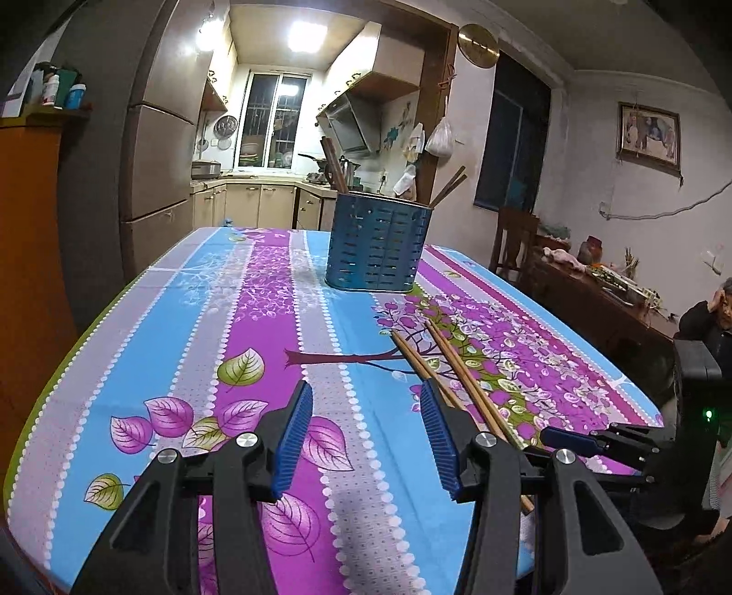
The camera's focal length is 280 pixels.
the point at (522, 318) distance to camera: 45.6 cm
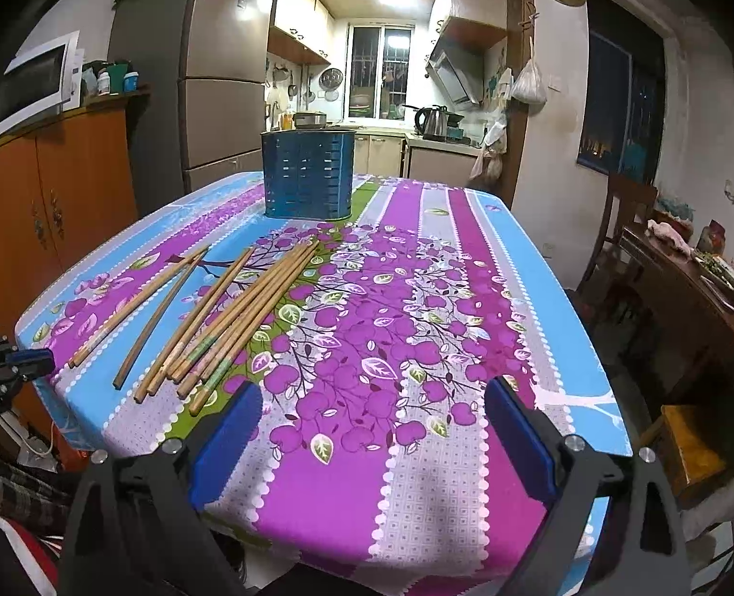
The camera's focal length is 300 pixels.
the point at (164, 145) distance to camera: 78.9 cm
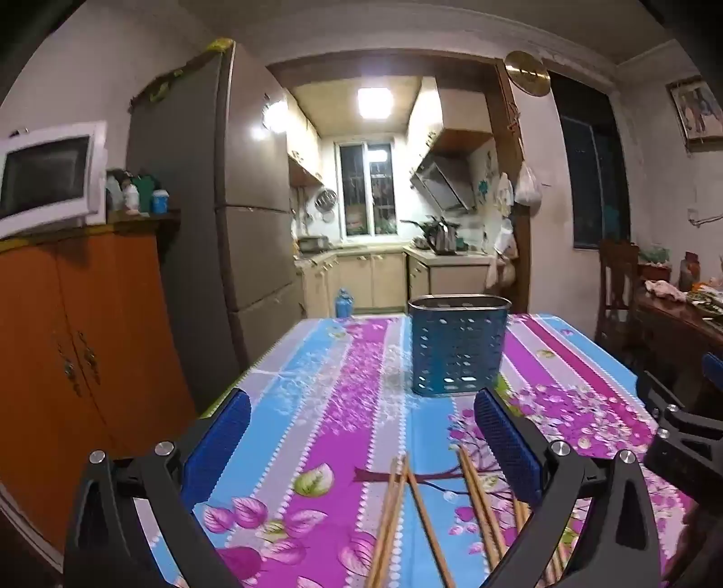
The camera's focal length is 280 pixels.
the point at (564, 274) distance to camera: 140.1 cm
